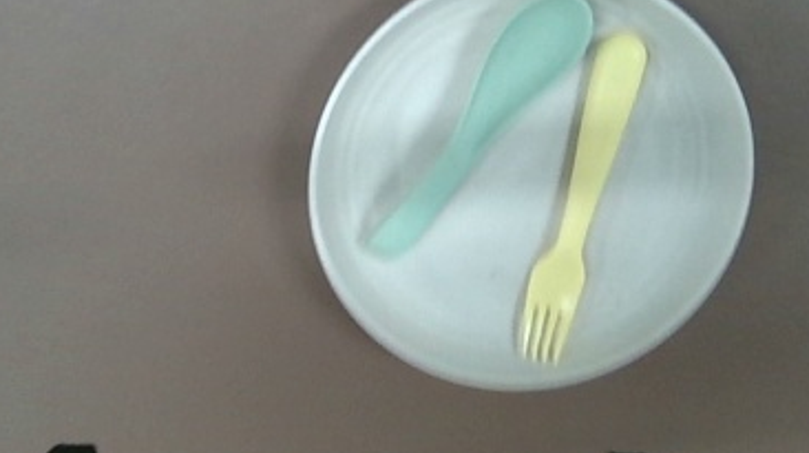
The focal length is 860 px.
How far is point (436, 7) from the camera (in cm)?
36.6
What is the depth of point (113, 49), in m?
0.374
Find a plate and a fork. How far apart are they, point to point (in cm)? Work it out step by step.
Plate: pixel (440, 306), depth ≈ 41.7 cm
Fork: pixel (617, 67), depth ≈ 38.0 cm
Gap across the image ≈ 13.5 cm
Depth gap = 41.7 − 38.0 = 3.7 cm
Total distance = √(gap across the image² + depth gap²) = √(13.5² + 3.7²) = 14.0 cm
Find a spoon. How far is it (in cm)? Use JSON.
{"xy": [544, 40], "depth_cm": 36.5}
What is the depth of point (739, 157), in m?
0.385
